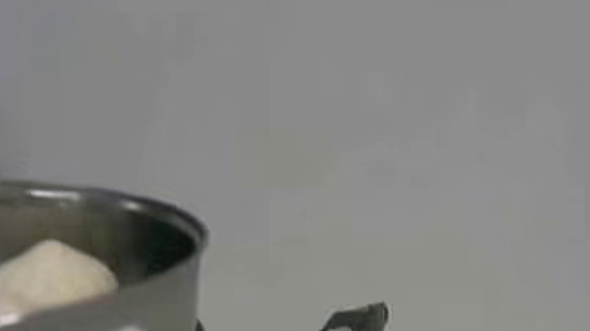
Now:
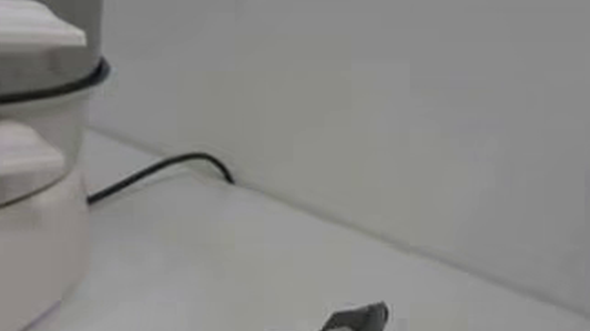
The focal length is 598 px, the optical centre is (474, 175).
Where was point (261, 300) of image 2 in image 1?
out of view
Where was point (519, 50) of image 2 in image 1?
out of view
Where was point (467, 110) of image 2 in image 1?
[558, 321]
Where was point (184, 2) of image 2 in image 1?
[270, 216]
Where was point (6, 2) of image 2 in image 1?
out of view
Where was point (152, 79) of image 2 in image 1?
[240, 288]
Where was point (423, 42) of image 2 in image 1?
[507, 253]
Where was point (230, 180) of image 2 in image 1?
out of view
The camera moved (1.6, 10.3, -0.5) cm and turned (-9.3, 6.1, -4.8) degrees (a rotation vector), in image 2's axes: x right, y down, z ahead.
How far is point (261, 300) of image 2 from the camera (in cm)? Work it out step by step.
In image 1: out of view, so can't triangulate
Depth by eye ≈ 44.3 cm
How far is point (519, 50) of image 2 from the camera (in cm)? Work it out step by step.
In image 1: out of view, so can't triangulate
Depth by eye ≈ 51.2 cm
